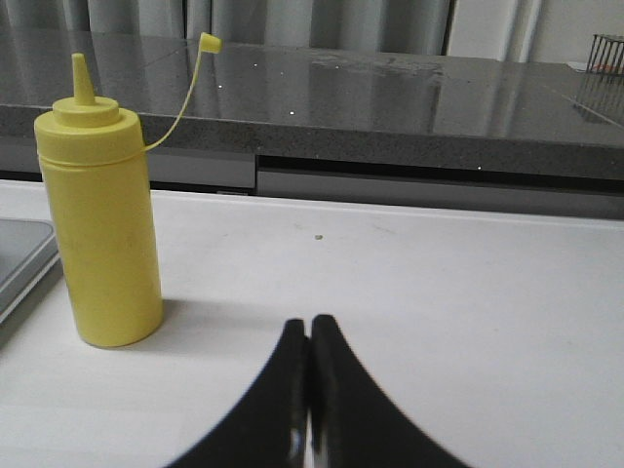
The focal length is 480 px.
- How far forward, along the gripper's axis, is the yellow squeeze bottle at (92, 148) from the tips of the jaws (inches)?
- 7.2 inches.
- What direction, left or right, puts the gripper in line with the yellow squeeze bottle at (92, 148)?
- Left.
